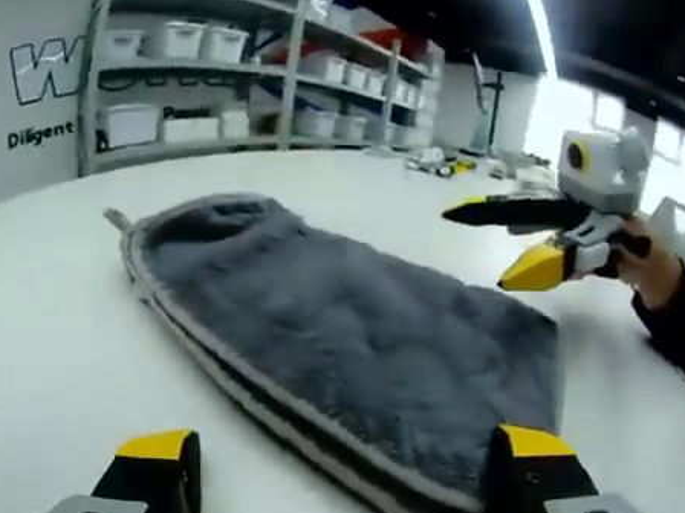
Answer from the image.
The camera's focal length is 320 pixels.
From the viewpoint of this photo, the point at x=427, y=209 is 1.9 feet away.
The point at x=230, y=90 sits 8.4 feet from the camera.
The point at x=471, y=168 has a depth from the camera of 4.3 feet.
From the point at x=421, y=70 to the point at x=471, y=168 it is 10.7 feet.
When the point at x=480, y=246 and the point at x=401, y=356 are compared by camera distance, the farther is the point at x=480, y=246.
Between the point at x=165, y=52 and the point at x=421, y=70, the lens is nearest to the point at x=165, y=52.
